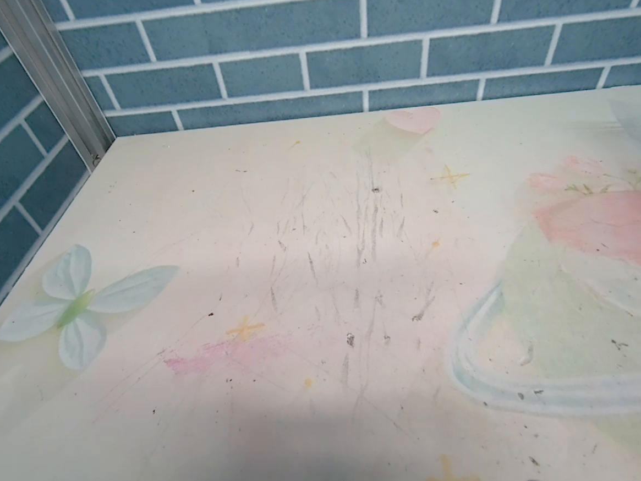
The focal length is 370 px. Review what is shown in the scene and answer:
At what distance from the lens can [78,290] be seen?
267mm

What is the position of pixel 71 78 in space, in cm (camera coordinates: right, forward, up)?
(-24.4, 39.1, 14.7)

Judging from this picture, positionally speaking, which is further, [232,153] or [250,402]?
[232,153]

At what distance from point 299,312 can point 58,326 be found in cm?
16.1

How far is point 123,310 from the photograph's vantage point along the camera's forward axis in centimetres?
24.9

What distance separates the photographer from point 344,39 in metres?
0.363

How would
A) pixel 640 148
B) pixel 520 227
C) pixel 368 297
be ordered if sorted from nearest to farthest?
pixel 368 297 < pixel 520 227 < pixel 640 148

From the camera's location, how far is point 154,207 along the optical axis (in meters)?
0.326

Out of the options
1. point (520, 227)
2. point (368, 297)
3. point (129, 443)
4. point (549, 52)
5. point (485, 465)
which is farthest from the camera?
point (549, 52)

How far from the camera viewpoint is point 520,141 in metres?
0.325

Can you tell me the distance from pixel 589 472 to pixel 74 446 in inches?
9.79

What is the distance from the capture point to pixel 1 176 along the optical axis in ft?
1.158

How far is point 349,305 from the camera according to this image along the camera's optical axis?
0.740ft

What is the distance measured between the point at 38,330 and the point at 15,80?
25.2 centimetres

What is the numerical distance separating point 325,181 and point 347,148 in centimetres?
5.1

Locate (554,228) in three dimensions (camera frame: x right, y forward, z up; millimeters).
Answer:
(160, 247, 6)

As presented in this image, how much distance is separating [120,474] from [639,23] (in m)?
0.519

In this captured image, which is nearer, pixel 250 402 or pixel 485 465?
pixel 485 465

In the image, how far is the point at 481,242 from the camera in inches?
9.69

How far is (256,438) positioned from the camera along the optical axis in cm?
17.7

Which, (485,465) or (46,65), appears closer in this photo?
(485,465)

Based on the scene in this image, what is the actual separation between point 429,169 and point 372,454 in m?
0.220

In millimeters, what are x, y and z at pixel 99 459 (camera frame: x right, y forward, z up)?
(-111, 182, -104)
